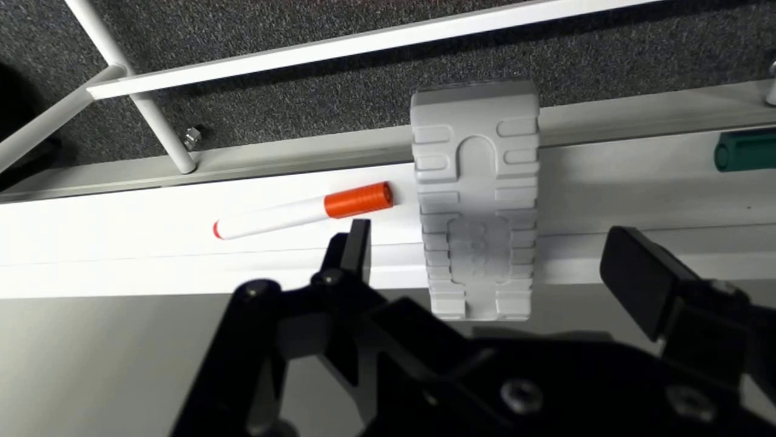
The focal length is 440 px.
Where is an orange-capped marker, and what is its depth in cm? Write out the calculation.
Location: (303, 210)
Edges: (213, 232), (393, 193)
Size in the image = sqrt((393 - 213)**2 + (232 - 193)**2) = 184 px
Real size ~ 12.7 cm
Distance from the camera = focal length * real size / size in the image = 440 * 12.7 / 184 = 30.4 cm
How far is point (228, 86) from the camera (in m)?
1.06
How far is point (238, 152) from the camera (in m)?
1.13
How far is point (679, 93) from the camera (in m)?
0.92
